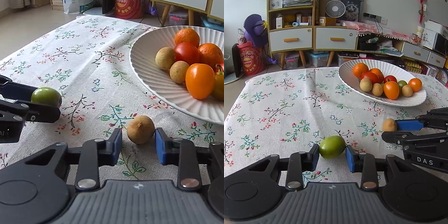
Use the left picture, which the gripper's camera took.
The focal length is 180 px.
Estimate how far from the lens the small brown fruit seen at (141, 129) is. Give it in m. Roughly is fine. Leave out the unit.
0.15
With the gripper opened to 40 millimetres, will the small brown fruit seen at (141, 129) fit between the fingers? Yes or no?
yes
